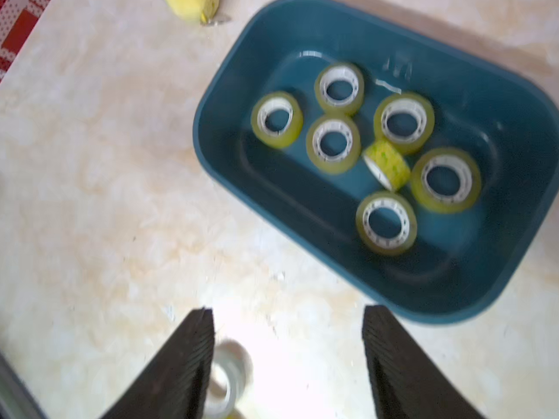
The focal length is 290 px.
Operator: need to line up on the roll seen at (274, 101), how much each way
I need it in m.
Robot: 0.009 meters left / 0.014 meters up.
Operator: Does the TCP fall short of the roll seen at (274, 101) after 0.3 meters along its heading?
Robot: Nope.
